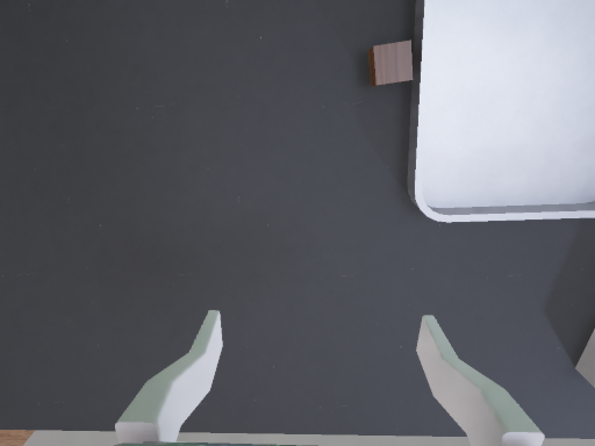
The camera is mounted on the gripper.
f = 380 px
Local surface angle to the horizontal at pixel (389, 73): 0°
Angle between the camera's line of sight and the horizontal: 72°
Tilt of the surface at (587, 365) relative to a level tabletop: 90°
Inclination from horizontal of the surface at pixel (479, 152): 0°
